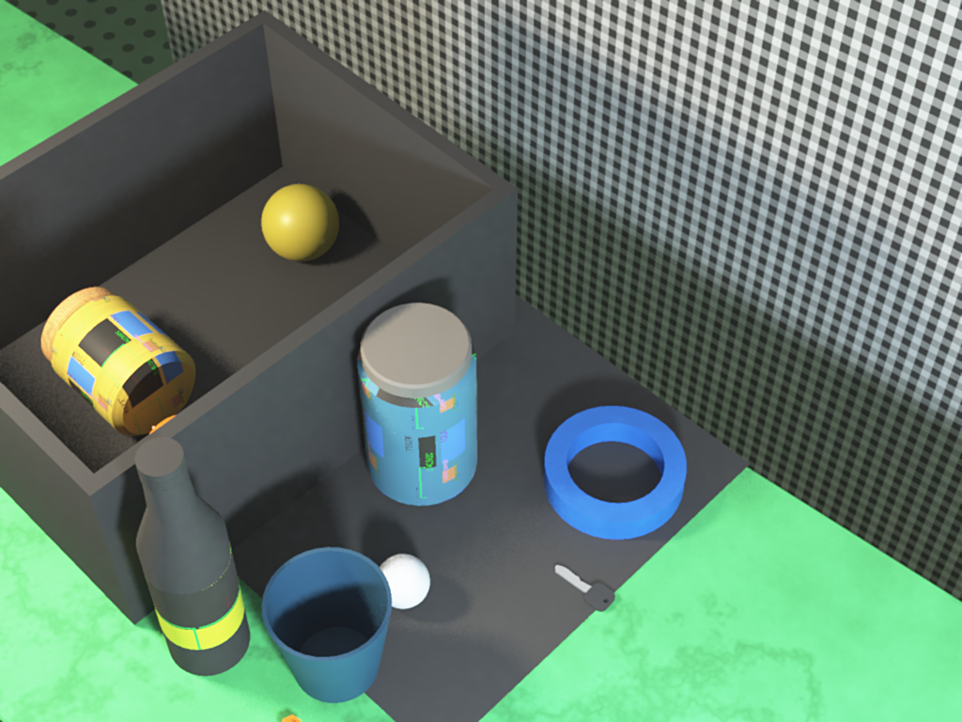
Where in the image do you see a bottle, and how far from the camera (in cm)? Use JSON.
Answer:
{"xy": [189, 566], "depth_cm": 104.6}

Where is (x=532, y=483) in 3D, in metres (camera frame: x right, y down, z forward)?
(0.040, 0.096, 1.259)

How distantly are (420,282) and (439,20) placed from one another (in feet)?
1.966

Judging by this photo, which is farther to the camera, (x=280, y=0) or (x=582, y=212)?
(x=280, y=0)

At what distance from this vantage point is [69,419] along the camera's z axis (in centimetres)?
129.6

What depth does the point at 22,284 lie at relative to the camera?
131.5 centimetres

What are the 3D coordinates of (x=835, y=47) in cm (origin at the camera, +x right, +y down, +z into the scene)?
(30.3, -26.8, 137.0)

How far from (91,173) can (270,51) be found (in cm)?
18.8

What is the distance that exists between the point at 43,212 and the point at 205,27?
32.34 inches

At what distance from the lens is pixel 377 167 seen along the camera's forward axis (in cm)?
134.4

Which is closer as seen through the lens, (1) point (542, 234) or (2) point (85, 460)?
(2) point (85, 460)

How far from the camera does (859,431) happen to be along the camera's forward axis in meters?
1.675

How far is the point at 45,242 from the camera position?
130.7cm

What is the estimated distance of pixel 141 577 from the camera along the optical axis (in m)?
1.151

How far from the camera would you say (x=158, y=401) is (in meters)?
1.261

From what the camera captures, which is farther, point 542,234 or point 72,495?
point 542,234

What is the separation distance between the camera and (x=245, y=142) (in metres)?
1.419

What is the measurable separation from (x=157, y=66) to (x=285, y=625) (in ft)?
5.138
